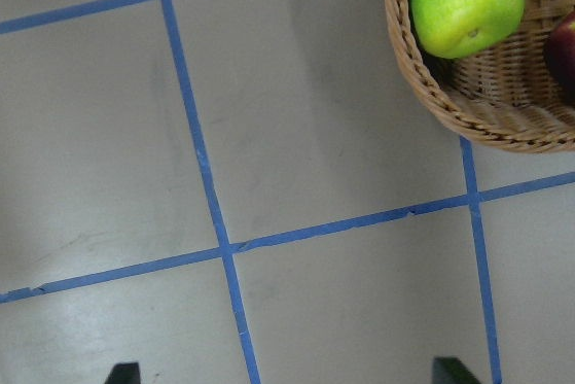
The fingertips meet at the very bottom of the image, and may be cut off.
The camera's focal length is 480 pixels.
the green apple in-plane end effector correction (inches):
right 5.7, up 7.0
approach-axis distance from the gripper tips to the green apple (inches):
8.1
